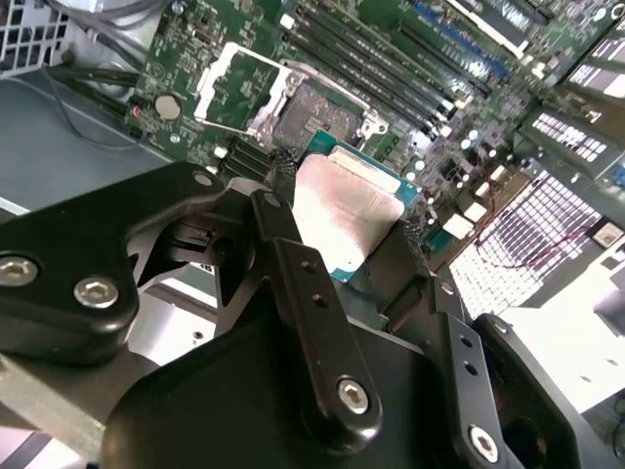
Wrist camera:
greater camera distance (pixel (540, 404), the cpu at (346, 210)): cpu at (346, 210)
distance camera to pixel (76, 68) (cm): 31.5
distance pixel (110, 377) to the cpu at (346, 210) (cm): 10.0
sensor-to-pixel (479, 147) distance (cm): 32.9
pixel (394, 305) minus pixel (110, 377) depth (cm): 6.9
pixel (485, 213) camera distance (cm): 33.4
